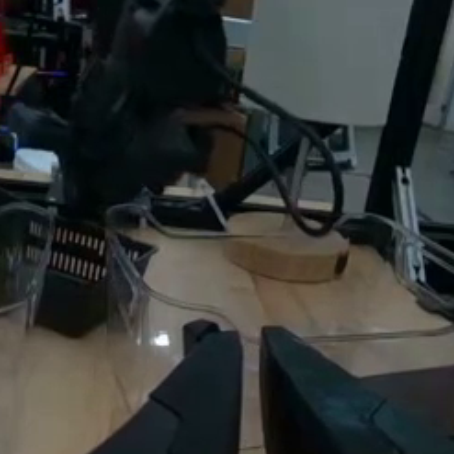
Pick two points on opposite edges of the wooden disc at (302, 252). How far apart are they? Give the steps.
Real span ≈ 11.7 cm
Edge pixels: (243, 237), (345, 263)
Span in pixels = √((345 − 243)² + (263 − 237)²) = 105 px
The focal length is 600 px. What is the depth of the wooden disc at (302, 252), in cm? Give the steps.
Depth = focal length × real span / span in pixels = 600 × 11.7 / 105 = 66.9 cm
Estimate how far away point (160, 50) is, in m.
0.400
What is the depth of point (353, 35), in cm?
57.4
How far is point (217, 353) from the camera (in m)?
0.091
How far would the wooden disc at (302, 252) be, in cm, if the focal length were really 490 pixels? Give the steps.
Depth = focal length × real span / span in pixels = 490 × 11.7 / 105 = 54.6 cm
